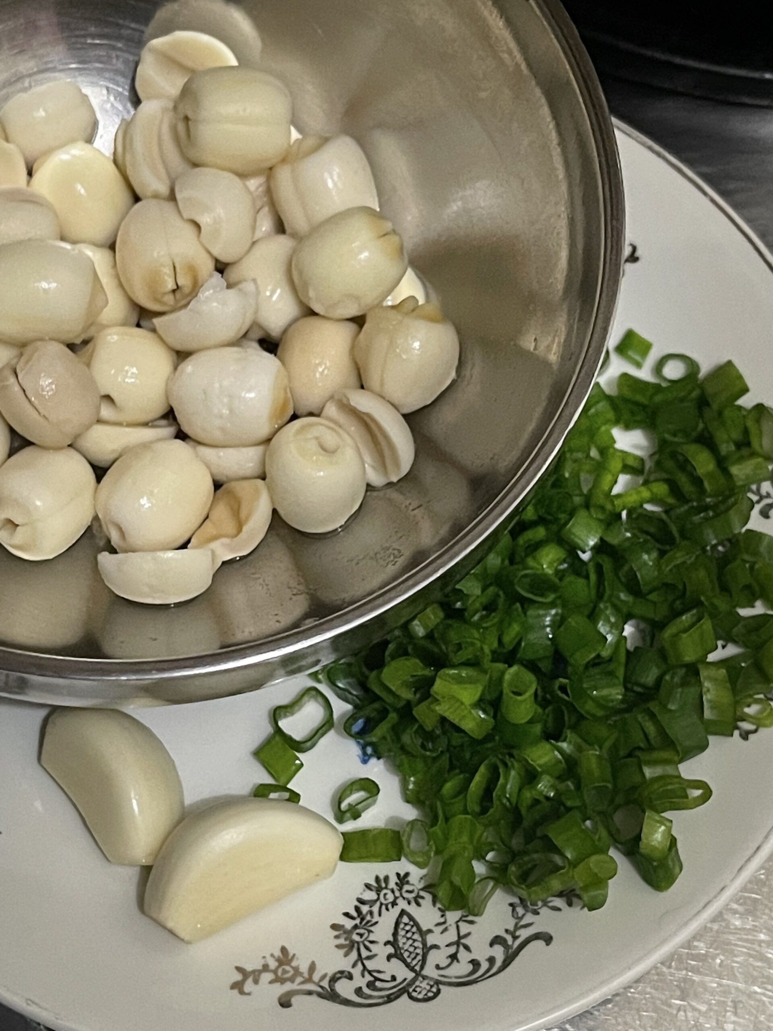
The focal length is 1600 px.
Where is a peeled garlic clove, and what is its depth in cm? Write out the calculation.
Location: (237, 864)
Opposite edges: (144, 903), (330, 823)
Size in pixels = √((330 - 144)² + (903 - 823)²) = 202 px
True size ≈ 2.9 cm
Depth = focal length · true size / size in pixels = 1600 · 2.9 / 202 = 23.0 cm
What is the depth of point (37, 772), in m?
0.24
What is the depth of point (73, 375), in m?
0.23
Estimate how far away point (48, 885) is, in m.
0.23
